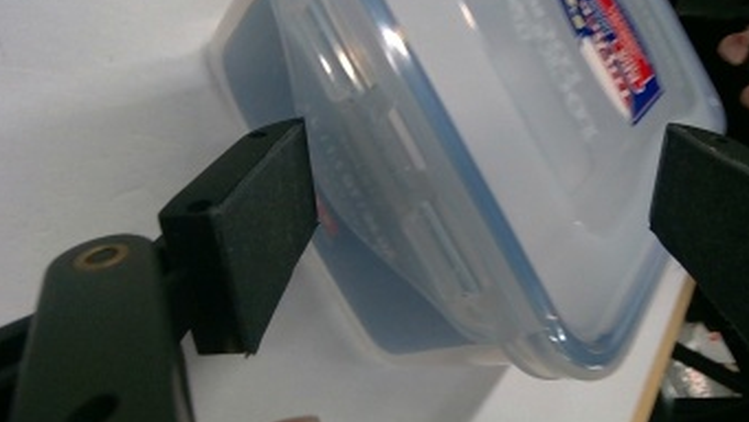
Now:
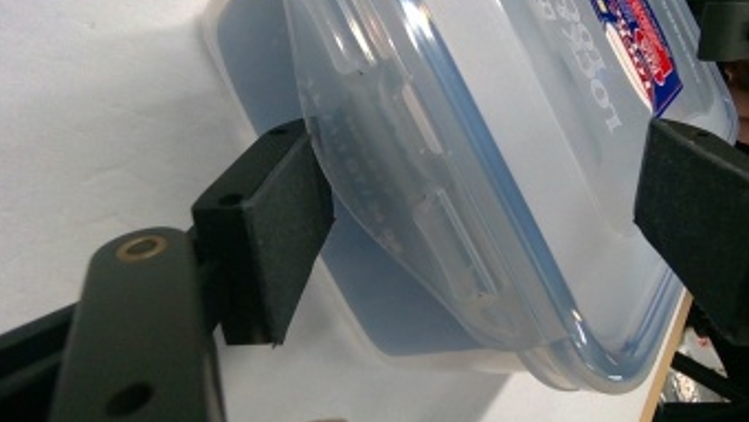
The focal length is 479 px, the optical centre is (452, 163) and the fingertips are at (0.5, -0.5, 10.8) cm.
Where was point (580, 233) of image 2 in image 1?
[556, 237]
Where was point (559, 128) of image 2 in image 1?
[532, 141]
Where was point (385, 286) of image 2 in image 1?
[384, 289]
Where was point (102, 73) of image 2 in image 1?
[119, 103]
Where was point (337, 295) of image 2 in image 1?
[339, 298]
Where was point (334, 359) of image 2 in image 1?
[339, 358]
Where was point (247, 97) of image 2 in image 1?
[251, 120]
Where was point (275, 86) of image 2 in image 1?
[276, 110]
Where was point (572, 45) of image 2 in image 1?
[547, 61]
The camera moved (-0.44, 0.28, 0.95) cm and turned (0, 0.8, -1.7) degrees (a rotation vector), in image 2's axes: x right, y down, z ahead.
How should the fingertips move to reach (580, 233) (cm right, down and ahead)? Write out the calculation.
Same point in image 1: (556, 237)
Lens distortion: small
Corrected for the turn = (556, 237) rotated by (0, -0.8, 1.7) degrees = (547, 240)
Shift in x = 547 - 580 = -33 px
Pixels from centre = 547 - 452 = 95 px
Depth = (focal length · move right - pixels from centre · move ahead) / shift = (479 · (-0.44) - 95 · 0.95) / (-33) = (-210.76 - 90.25) / (-33) = -301.01 / (-33) = 9.1 cm
Right of the camera = (x - centre x) · depth / focal length = (580 - 452) · 9.1 / 479 = 2.4 cm
Down from the camera = (y - centre y) · depth / focal length = (233 - 163) · 9.1 / 479 = 1.3 cm
From the fingertips = (right, down, depth) - fingertips = (2.4, 1.3, 9.1) - (0.5, -0.5, 10.8) = (1.9, 1.8, -1.7) cm
If I closed now, would that point be between the fingertips? maybe
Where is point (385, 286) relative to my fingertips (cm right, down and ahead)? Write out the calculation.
Same point in image 1: (384, 289)
Lens distortion: small
Corrected for the turn = (384, 289) rotated by (0, -0.8, 1.7) degrees = (373, 287)
Shift in x = 373 - 385 = -12 px
Pixels from centre = 373 - 452 = -79 px
Depth = (focal length · move right - pixels from centre · move ahead) / shift = (479 · (-0.44) - (-79) · 0.95) / (-12) = (-210.76 - (-75.05)) / (-12) = -135.71 / (-12) = 11.3 cm
Right of the camera = (x - centre x) · depth / focal length = (385 - 452) · 11.3 / 479 = -1.6 cm
Down from the camera = (y - centre y) · depth / focal length = (286 - 163) · 11.3 / 479 = 2.9 cm
From the fingertips = (right, down, depth) - fingertips = (-1.6, 2.9, 11.3) - (0.5, -0.5, 10.8) = (-2.1, 3.4, 0.5) cm
If I closed now, would that point be between the fingertips? no
